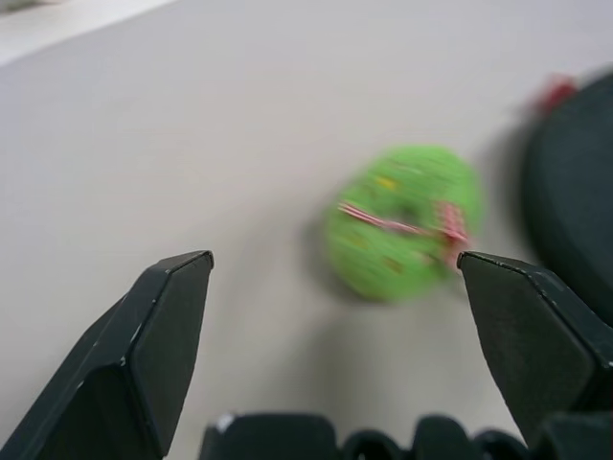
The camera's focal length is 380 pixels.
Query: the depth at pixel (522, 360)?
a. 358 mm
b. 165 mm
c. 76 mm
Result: c
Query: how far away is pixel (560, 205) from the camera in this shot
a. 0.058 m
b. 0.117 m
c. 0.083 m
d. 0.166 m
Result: d
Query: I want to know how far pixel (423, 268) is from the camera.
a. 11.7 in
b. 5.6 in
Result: b
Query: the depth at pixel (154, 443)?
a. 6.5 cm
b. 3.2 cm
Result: a
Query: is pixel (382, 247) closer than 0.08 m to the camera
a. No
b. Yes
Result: a
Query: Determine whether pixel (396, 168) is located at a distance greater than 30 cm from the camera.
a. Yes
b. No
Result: b
